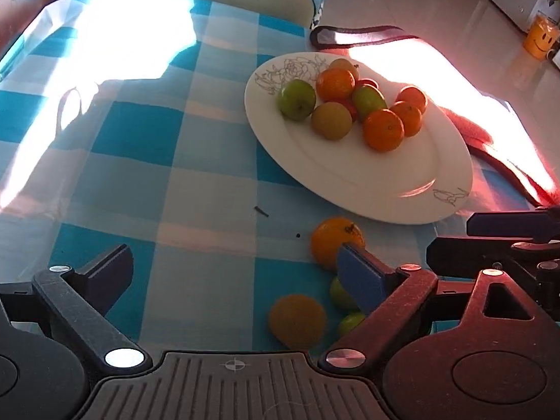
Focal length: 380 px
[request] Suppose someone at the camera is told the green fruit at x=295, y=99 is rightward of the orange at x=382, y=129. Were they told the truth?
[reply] No.
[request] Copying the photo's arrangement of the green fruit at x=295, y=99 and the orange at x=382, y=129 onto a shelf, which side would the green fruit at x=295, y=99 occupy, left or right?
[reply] Left.
